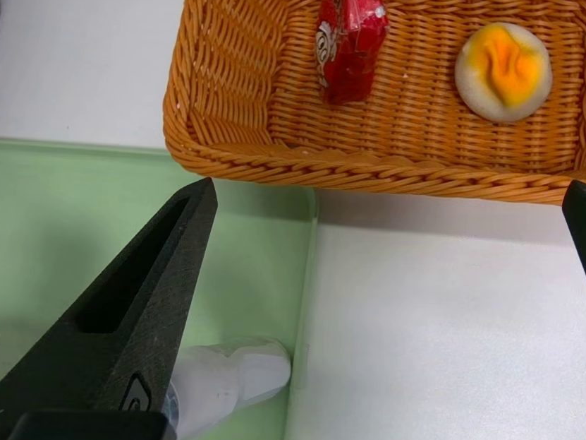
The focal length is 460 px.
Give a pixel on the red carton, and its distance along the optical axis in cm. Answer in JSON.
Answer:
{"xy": [348, 36], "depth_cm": 24.8}

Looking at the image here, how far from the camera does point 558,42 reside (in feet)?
1.00

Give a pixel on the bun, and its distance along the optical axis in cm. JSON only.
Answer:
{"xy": [504, 71], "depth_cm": 27.5}

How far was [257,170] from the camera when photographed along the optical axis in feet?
0.85

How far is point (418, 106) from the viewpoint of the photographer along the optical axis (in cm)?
32.3

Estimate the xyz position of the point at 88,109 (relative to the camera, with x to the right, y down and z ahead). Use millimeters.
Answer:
(-170, -93, 406)

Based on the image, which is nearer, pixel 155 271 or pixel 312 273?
pixel 155 271

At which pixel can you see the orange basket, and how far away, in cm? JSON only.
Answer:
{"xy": [218, 65], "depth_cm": 30.9}

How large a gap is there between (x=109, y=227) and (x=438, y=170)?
261mm

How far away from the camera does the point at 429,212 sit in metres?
0.32

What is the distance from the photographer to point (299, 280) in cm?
33.0

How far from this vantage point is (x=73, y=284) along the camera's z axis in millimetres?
372

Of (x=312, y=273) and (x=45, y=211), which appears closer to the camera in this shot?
(x=312, y=273)

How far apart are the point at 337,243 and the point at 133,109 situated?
0.676 feet

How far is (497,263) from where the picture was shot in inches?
11.81

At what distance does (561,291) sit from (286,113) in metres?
0.23

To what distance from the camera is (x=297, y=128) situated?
0.34 meters

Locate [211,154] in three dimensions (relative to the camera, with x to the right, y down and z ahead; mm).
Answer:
(-45, -37, 268)

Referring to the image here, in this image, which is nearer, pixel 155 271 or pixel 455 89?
pixel 155 271

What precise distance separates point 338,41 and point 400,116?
0.08 metres
